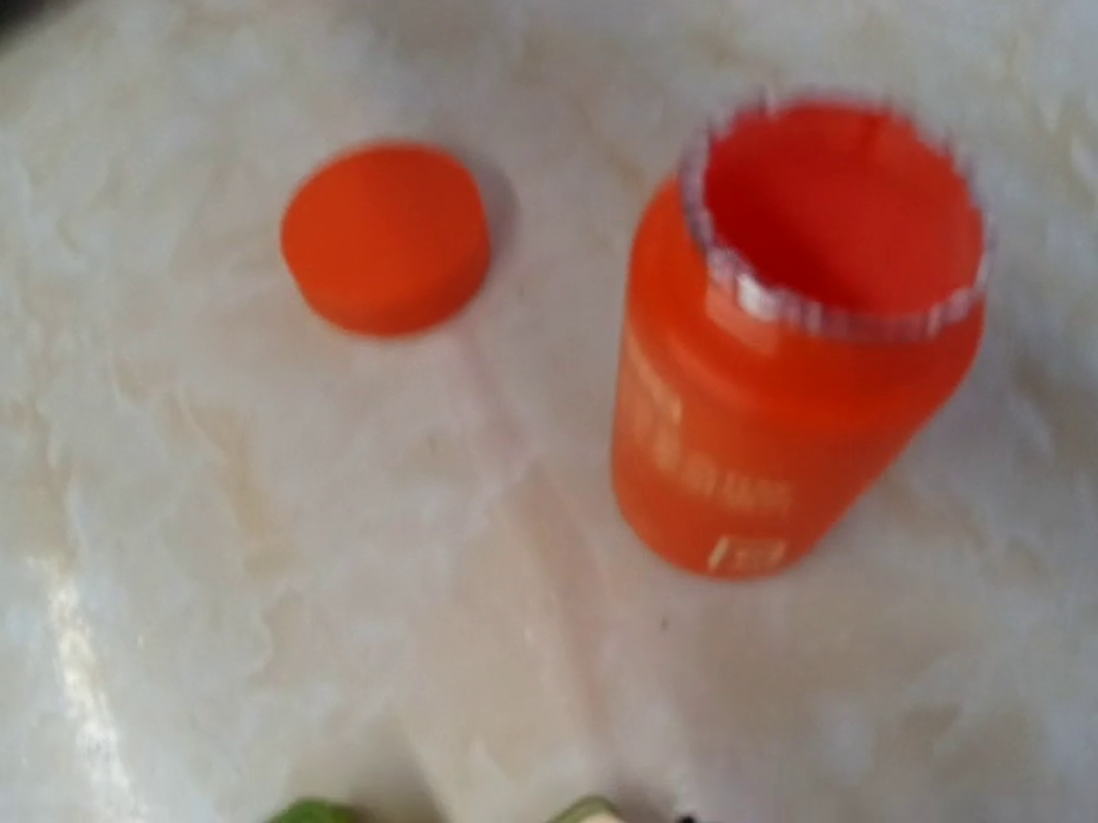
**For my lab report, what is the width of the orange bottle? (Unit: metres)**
0.049 m

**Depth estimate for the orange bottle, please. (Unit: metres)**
0.105 m

